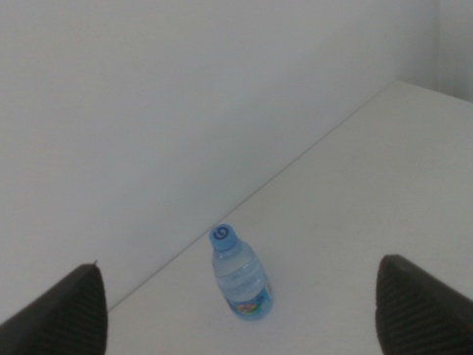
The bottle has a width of 0.060 meters.
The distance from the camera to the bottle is 0.545 meters.
